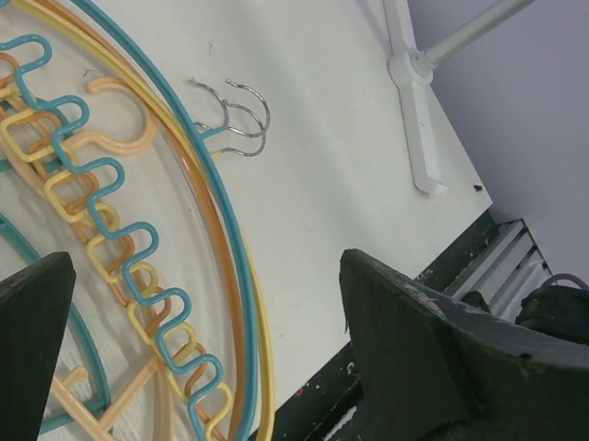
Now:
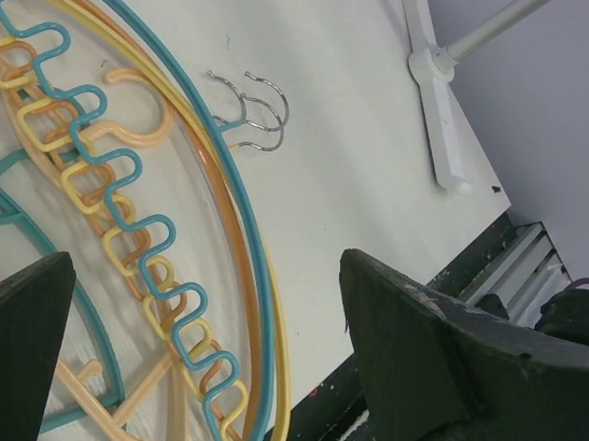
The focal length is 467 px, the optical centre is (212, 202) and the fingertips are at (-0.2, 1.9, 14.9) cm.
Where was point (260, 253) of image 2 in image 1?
[242, 257]
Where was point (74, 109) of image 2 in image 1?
[57, 119]
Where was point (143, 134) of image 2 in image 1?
[126, 143]
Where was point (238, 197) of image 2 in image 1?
[221, 202]
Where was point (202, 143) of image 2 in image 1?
[185, 150]
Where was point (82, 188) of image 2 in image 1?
[66, 197]
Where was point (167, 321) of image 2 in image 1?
[152, 326]
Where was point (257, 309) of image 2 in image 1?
[241, 312]
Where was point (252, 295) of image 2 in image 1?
[236, 298]
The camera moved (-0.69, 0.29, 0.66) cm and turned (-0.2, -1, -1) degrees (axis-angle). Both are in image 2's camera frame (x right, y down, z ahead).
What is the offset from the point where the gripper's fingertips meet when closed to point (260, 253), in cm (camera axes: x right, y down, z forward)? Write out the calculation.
Match in image 1: (242, 257)
Lens distortion: small, but there's too little parallax to triangulate reliably
Estimated depth ~ 34.5 cm
Right of the camera = (x - centre x) * depth / focal length = (260 - 212) * 34.5 / 467 = 3.5 cm
Down from the camera = (y - centre y) * depth / focal length = (253 - 202) * 34.5 / 467 = 3.8 cm
Offset = (right, down, depth) - fingertips = (3.5, 3.8, 34.5) - (-0.2, 1.9, 14.9) = (3.7, 1.9, 19.6) cm
Is that point where the fingertips would close? no
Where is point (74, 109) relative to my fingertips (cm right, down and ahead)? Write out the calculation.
Match in image 1: (57, 119)
Lens distortion: small
With the camera's turn undone = (57, 119) rotated by (0.2, 1, 1) degrees = (67, 115)
Parallax in x = 67 - 74 = -7 px, too small to triangulate
Estimated depth ~ 31.7 cm
Right of the camera = (x - centre x) * depth / focal length = (74 - 212) * 31.7 / 467 = -9.4 cm
Down from the camera = (y - centre y) * depth / focal length = (109 - 202) * 31.7 / 467 = -6.3 cm
Offset = (right, down, depth) - fingertips = (-9.4, -6.3, 31.7) - (-0.2, 1.9, 14.9) = (-9.2, -8.2, 16.8) cm
Is that point where the fingertips would close? no
